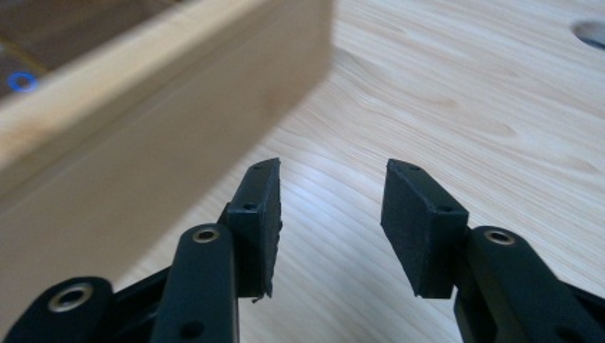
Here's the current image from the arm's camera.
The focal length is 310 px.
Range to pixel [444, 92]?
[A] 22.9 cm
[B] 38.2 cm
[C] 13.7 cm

[A] 22.9 cm

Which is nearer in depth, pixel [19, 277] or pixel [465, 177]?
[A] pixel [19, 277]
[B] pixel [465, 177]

[A] pixel [19, 277]

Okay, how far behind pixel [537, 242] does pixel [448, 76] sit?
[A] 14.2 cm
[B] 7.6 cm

[B] 7.6 cm

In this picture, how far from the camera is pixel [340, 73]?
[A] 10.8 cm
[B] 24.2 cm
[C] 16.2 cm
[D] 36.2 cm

[B] 24.2 cm

